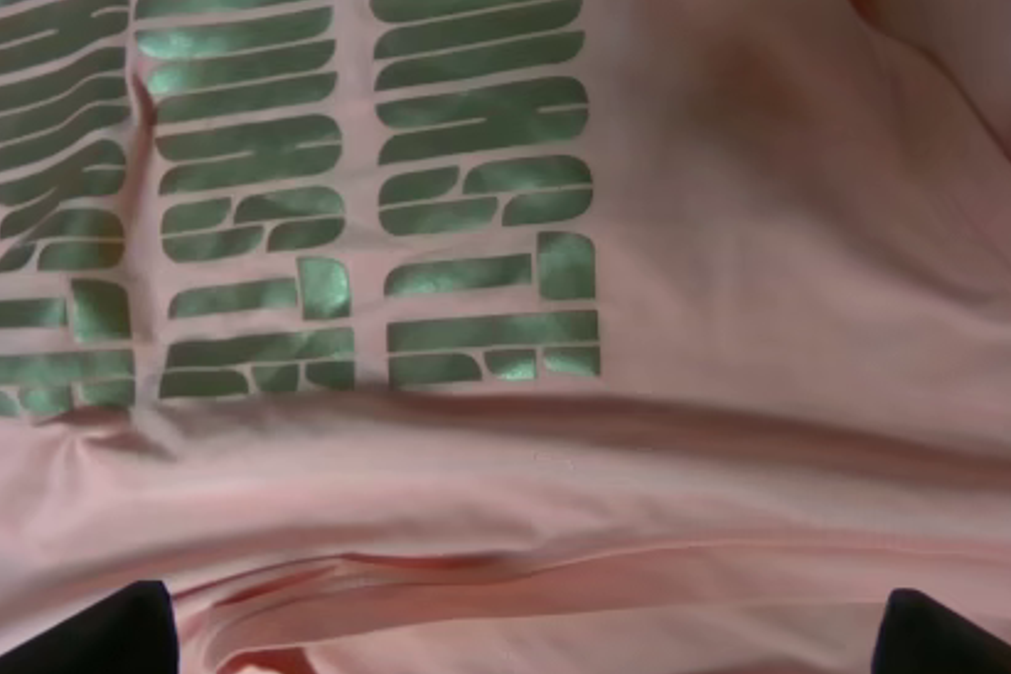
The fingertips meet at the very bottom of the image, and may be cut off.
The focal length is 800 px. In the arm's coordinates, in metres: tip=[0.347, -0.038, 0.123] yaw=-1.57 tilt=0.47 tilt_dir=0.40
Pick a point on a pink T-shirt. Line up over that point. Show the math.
Pink T-shirt: at (539, 333)
Spot straight below the gripper: (617, 483)
Gap right in the image ≈ -0.022 m
Gap up in the image ≈ 0.042 m
Image right, in the arm's axes = (cos(yaw), sin(yaw)) = (cos(-1.57), sin(-1.57)) = (0.001, -1.000)
Image up, in the arm's axes = (-sin(yaw), cos(yaw)) = (1.000, 0.001)
Move = gap right * image right + gap up * image up = -0.022 * (0.001, -1.000) + 0.042 * (1.000, 0.001) = (0.042, 0.022) m
Goal = tip + move = (0.347, -0.038) + (0.042, 0.022) = (0.389, -0.016) m
Length of the move = sqrt(0.042^2 + 0.022^2) = 0.047 m
Lined up to begin with (within 0.02 m)? 0.047 >= 0.02, so no
